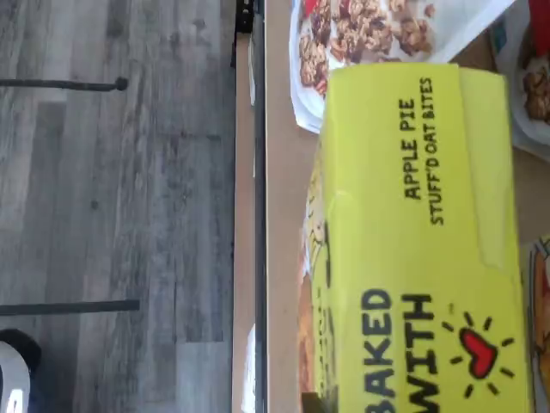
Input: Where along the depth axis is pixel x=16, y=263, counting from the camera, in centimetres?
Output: 97.0 centimetres
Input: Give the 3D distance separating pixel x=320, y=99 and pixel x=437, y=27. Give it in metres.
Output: 0.088 metres
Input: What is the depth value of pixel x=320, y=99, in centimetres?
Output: 27.5 centimetres
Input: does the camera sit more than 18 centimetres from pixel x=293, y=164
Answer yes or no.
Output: Yes
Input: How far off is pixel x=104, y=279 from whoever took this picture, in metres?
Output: 0.979 metres
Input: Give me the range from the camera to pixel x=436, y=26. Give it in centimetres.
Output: 19.5 centimetres
